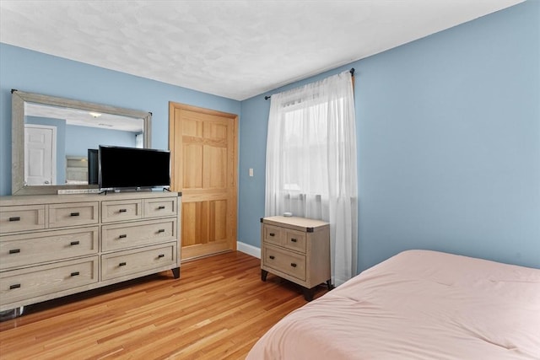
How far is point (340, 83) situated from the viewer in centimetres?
275

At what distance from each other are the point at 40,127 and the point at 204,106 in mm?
1883

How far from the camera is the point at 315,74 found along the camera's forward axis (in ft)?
10.0

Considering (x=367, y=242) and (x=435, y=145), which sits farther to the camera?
(x=367, y=242)

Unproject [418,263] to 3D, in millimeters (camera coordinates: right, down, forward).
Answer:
(969, 547, 1700)

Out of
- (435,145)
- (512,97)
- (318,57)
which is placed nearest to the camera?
(512,97)

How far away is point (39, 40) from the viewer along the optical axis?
235 cm

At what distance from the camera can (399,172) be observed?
2389 millimetres

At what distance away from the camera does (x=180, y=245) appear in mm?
3350

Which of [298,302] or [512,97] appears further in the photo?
[298,302]

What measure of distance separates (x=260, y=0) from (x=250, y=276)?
275 centimetres

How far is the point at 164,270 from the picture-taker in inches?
115

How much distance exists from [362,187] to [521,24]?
5.38ft

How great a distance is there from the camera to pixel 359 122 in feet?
8.73

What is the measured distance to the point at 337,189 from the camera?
2764 mm

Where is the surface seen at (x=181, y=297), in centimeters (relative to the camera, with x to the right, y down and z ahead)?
(-88, 117, 258)

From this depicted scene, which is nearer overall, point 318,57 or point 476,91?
point 476,91

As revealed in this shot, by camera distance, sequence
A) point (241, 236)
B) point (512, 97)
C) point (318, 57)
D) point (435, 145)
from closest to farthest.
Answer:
point (512, 97), point (435, 145), point (318, 57), point (241, 236)

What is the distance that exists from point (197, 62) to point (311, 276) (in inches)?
98.5

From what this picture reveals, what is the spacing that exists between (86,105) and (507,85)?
12.4ft

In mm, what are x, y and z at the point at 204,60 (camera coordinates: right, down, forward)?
(-681, -1248, 2707)

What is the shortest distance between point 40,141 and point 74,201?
791mm

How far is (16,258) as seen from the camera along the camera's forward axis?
212cm
